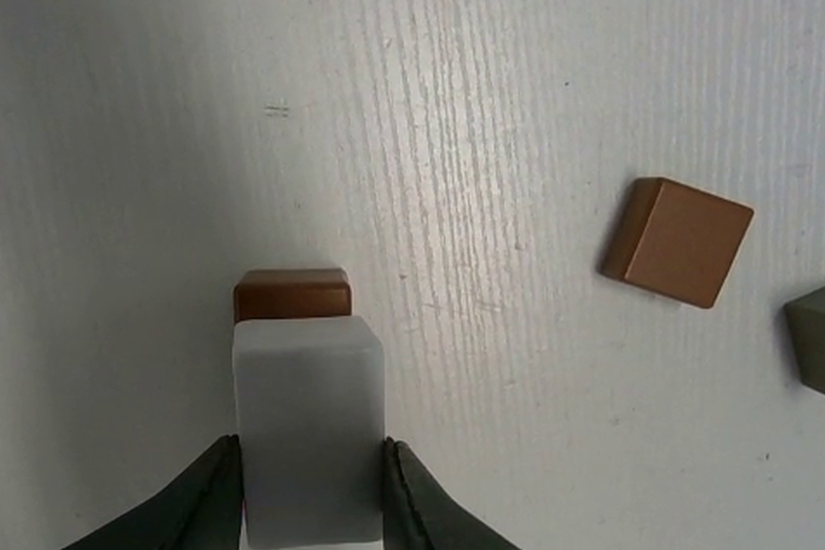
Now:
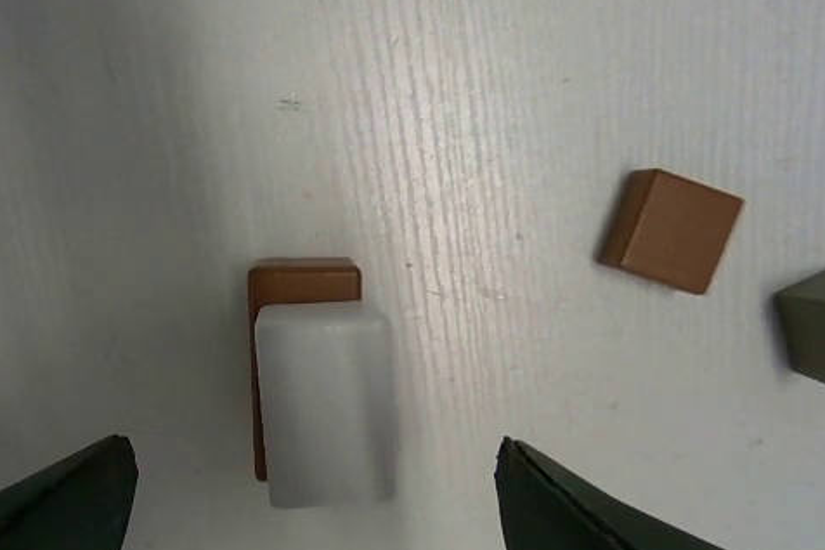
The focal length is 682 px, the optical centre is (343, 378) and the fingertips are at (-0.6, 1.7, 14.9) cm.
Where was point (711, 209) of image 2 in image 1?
[718, 219]
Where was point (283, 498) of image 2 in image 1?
[260, 536]
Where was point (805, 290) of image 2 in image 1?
[817, 303]
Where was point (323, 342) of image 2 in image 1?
[306, 368]
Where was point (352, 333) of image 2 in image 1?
[337, 360]
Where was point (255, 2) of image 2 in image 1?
[241, 4]
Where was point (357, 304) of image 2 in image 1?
[347, 320]
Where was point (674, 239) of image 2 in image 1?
[679, 251]
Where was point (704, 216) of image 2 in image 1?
[711, 226]
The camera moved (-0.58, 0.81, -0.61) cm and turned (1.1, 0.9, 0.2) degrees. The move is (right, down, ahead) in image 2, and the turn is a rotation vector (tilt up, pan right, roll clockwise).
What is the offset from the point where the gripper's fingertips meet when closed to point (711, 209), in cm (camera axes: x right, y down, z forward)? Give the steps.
In image 1: (718, 219)
Lens distortion: small
With the camera's turn undone = (718, 219) rotated by (-1.1, -0.9, -0.2) degrees = (702, 233)
Disparity in y = 233 - 209 = 24 px
Pixels from centre = 233 - 378 = -145 px
Depth = (focal length * move down - pixels from centre * move ahead) / disparity = (682 * 0.81 - (-145) * (-0.61)) / 24 = (552.42 - 88.45) / 24 = 463.97 / 24 = 19.3 cm
Right of the camera = (x - centre x) * depth / focal length = (711 - 343) * 19.3 / 682 = 10.4 cm
Down from the camera = (y - centre y) * depth / focal length = (209 - 378) * 19.3 / 682 = -4.8 cm
From the fingertips = (right, down, depth) - fingertips = (10.4, -4.8, 19.3) - (-0.6, 1.7, 14.9) = (11.0, -6.5, 4.4) cm
Between the fingers? no
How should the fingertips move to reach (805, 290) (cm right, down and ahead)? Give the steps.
In image 1: (817, 303)
Lens distortion: small
With the camera's turn undone = (817, 303) rotated by (-1.1, -0.9, -0.2) degrees = (800, 315)
Disparity in y = 315 - 290 = 25 px
Pixels from centre = 315 - 378 = -63 px
Depth = (focal length * move down - pixels from centre * move ahead) / disparity = (682 * 0.81 - (-63) * (-0.61)) / 25 = (552.42 - 38.43) / 25 = 513.99 / 25 = 20.6 cm
Right of the camera ~ 14.2 cm
Down from the camera ~ -2.7 cm
From the fingertips = (right, down, depth) - fingertips = (14.2, -2.7, 20.6) - (-0.6, 1.7, 14.9) = (14.8, -4.4, 5.7) cm
Between the fingers? no
